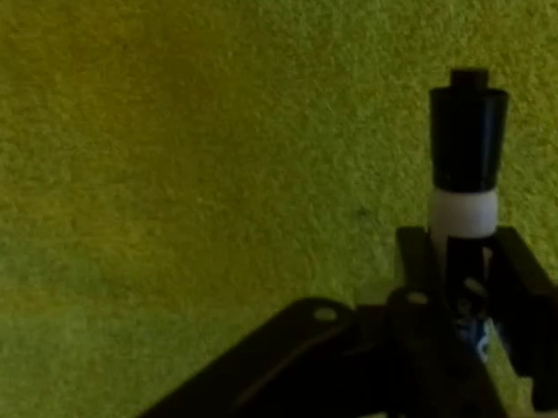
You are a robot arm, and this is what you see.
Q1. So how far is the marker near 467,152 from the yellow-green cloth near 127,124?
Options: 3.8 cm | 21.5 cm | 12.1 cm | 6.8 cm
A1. 12.1 cm

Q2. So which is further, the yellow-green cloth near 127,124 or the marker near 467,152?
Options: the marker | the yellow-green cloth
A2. the yellow-green cloth

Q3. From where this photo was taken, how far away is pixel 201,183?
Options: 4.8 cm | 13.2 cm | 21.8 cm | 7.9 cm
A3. 21.8 cm

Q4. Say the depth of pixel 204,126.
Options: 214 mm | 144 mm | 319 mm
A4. 214 mm

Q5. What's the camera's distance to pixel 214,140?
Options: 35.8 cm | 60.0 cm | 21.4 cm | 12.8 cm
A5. 21.4 cm

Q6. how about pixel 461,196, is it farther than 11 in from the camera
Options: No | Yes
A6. No

